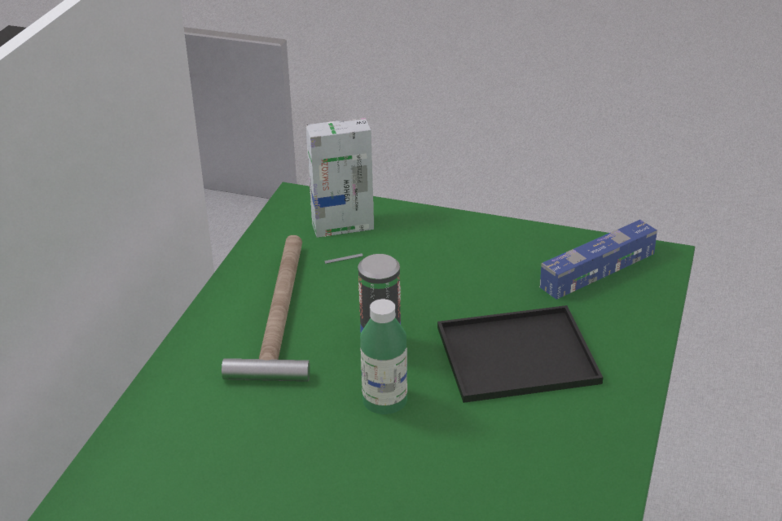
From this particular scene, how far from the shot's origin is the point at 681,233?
3.240 metres

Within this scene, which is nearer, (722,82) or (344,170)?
(344,170)

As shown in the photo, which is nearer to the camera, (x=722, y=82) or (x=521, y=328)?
(x=521, y=328)

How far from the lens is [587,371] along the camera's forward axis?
152.6 cm

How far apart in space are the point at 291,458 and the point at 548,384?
1.108 feet

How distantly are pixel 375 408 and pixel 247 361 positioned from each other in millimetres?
179

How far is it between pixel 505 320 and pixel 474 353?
0.277ft

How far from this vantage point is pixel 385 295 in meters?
1.500

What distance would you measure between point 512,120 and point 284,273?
2.221m

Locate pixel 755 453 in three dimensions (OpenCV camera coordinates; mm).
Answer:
(782, 413, 2543)

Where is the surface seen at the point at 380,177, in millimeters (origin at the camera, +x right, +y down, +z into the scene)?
(-33, -244, 3507)

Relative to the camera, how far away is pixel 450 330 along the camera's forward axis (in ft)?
5.254

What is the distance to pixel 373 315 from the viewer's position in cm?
140.4

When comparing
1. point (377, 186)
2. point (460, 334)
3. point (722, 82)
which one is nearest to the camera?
point (460, 334)

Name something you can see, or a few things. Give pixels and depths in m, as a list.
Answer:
- bottle (384,360): 1.421 m
- hammer (274,331): 1.569 m

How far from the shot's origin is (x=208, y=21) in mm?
4461

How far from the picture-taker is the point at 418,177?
3.507 meters

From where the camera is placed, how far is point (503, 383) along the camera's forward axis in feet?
4.956
